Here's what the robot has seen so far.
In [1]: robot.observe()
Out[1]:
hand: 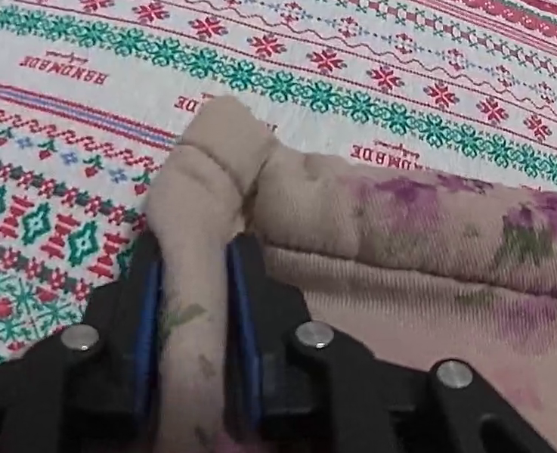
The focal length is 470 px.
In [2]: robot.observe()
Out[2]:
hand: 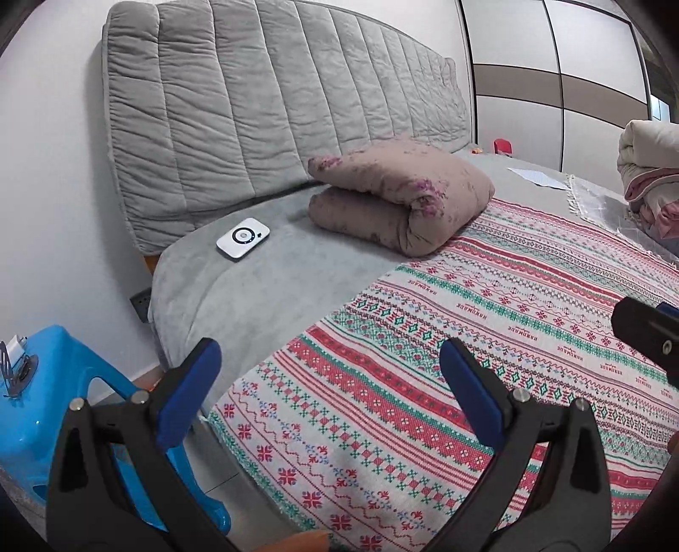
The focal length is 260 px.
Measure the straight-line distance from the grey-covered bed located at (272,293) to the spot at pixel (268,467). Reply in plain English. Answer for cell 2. It's about 24.1 centimeters.
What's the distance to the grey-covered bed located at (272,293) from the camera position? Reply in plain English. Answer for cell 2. It's roughly 37.1 centimeters from the lens.
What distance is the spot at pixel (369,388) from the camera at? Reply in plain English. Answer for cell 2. Approximately 22.6 centimeters.
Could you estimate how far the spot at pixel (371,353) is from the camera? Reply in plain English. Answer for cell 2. That's 25.9 centimeters.
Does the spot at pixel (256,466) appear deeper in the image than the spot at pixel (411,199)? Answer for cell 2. No
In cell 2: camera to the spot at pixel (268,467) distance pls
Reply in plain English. Maybe 17.9 centimeters.
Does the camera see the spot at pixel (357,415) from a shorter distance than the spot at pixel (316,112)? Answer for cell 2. Yes
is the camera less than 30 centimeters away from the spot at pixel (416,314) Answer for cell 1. Yes
